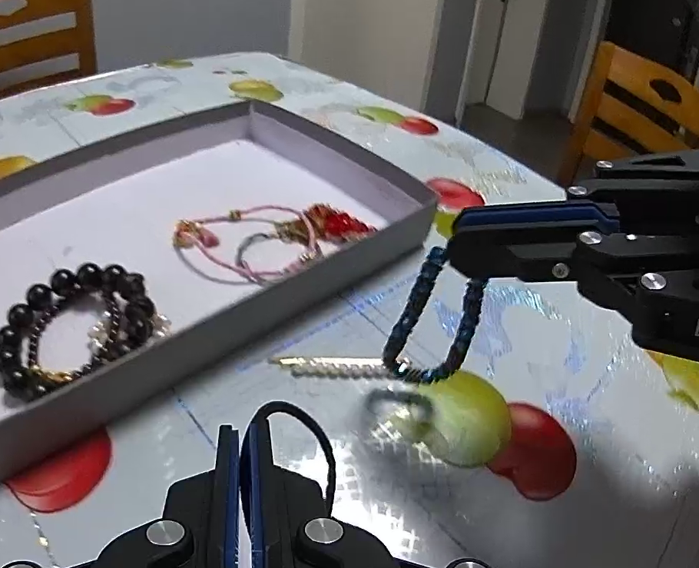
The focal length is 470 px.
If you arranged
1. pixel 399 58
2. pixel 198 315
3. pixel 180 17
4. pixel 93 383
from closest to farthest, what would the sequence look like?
pixel 93 383, pixel 198 315, pixel 180 17, pixel 399 58

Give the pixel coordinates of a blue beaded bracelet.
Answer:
(431,316)

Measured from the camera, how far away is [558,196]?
0.425 metres

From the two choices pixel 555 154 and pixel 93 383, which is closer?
pixel 93 383

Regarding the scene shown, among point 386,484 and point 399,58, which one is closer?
point 386,484

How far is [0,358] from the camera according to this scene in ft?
0.554

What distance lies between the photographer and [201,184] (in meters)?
0.325

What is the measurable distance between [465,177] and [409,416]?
0.880 ft

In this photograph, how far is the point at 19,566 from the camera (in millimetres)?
52

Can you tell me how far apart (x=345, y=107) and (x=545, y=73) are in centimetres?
345.8

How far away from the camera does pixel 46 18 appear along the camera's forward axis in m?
0.875

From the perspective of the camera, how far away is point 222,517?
0.078 m

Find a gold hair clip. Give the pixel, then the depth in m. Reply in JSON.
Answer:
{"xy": [335, 366], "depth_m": 0.224}

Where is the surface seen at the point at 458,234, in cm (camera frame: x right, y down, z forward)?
(3.7, -1.7, 15.6)

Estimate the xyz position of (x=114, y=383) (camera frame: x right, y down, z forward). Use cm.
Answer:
(-8.9, 3.8, 16.2)

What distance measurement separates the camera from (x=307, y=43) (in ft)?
5.801

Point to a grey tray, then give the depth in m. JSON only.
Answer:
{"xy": [170, 354], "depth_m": 0.179}

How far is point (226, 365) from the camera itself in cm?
21.2

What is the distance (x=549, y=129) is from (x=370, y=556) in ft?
12.483

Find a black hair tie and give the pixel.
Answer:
(316, 431)

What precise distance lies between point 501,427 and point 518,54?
3543mm
